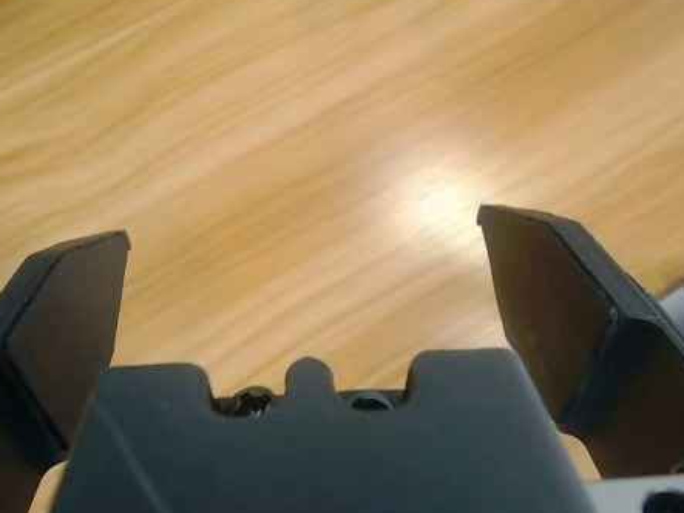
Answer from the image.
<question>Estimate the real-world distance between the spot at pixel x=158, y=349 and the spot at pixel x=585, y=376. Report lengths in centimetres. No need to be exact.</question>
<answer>They're about 24 cm apart.</answer>
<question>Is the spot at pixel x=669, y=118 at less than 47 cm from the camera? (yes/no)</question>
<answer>Yes</answer>
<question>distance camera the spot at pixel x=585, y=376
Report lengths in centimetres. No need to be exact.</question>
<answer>9 cm from the camera.</answer>
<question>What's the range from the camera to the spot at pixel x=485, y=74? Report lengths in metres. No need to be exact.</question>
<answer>Maybe 0.29 m.</answer>
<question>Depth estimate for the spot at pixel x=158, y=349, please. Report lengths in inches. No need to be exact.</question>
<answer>Somewhere near 10 in.</answer>
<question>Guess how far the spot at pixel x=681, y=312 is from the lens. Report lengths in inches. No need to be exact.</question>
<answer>That's 13 in.</answer>
